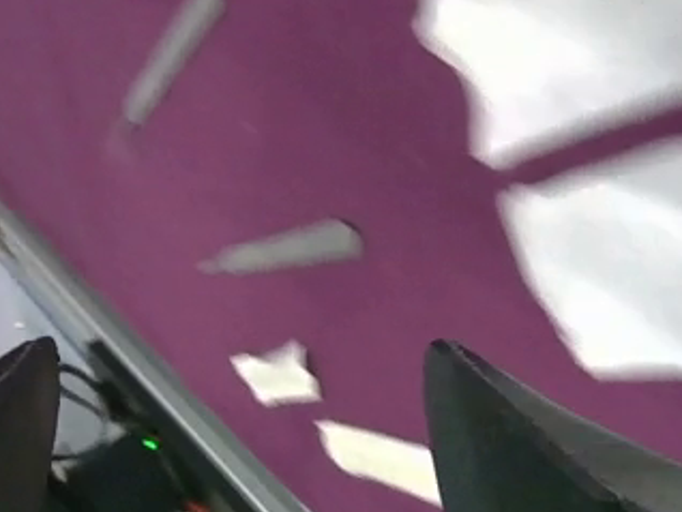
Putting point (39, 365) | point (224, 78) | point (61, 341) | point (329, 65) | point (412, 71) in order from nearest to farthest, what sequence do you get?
point (39, 365), point (412, 71), point (329, 65), point (224, 78), point (61, 341)

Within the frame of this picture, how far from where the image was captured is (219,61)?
0.907ft

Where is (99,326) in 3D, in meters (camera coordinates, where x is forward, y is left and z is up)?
(0.538, 0.158, -0.046)

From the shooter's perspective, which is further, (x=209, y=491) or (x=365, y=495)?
(x=209, y=491)

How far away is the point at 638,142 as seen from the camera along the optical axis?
169 mm

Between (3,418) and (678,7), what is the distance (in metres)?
0.128

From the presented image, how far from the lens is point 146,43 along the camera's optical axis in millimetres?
311

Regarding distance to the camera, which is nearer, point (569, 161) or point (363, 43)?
point (569, 161)

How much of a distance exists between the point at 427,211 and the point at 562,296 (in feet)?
0.143

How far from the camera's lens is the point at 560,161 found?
0.186 metres

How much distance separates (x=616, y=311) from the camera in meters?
0.194

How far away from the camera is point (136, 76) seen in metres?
0.331

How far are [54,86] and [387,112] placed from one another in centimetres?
24.8

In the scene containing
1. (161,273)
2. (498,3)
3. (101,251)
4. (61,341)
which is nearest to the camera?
(498,3)

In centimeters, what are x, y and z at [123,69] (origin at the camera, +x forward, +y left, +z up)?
(33.8, 8.9, 7.6)

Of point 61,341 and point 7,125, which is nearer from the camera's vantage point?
point 7,125

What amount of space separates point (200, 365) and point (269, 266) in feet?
0.418

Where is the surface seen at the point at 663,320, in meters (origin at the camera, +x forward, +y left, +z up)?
(0.184, -0.067, -0.013)

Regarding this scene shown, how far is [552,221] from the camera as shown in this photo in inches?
7.71

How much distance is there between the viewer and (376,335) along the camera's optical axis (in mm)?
278

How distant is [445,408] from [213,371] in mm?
286

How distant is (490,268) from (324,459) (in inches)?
6.38

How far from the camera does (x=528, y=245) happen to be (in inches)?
8.08
